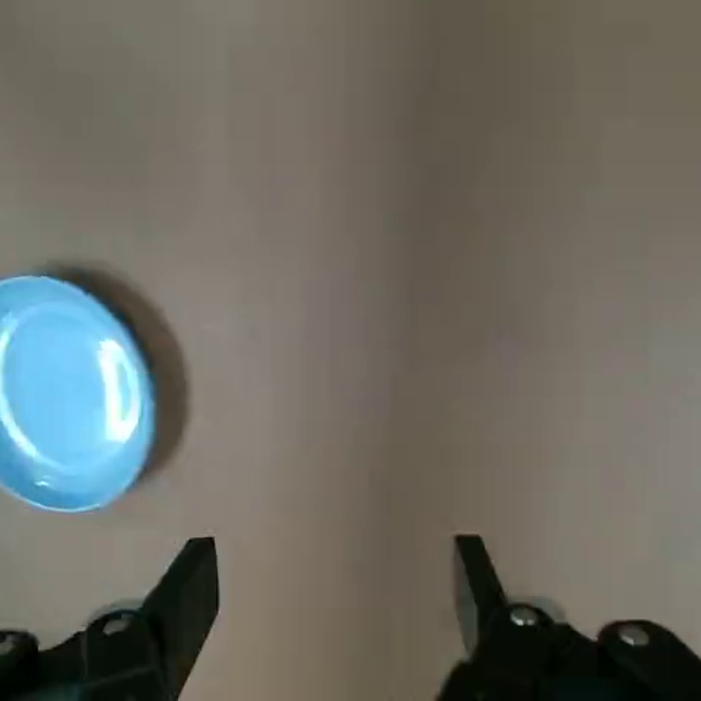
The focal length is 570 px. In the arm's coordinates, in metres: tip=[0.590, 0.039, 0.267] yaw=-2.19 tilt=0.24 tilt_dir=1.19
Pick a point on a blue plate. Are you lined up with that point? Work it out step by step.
Blue plate: pixel (51, 390)
Spot straight below the gripper: (442, 367)
Gap right in the image ≈ -0.343 m
Gap up in the image ≈ -0.033 m
Image right, in the arm's axes = (cos(yaw), sin(yaw)) = (cos(-2.19), sin(-2.19)) = (-0.580, -0.814)
Image up, in the arm's axes = (-sin(yaw), cos(yaw)) = (0.814, -0.580)
Move = gap right · image right + gap up · image up = -0.343 · (-0.580, -0.814) + (-0.033) · (0.814, -0.580) = (0.172, 0.298) m
Target = tip + move = (0.590, 0.039) + (0.172, 0.298) = (0.762, 0.337) m
Distance to move = √(0.172² + 0.298²) = 0.344 m
Lined up (within 0.02 m)? 0.344 ≥ 0.02, so no
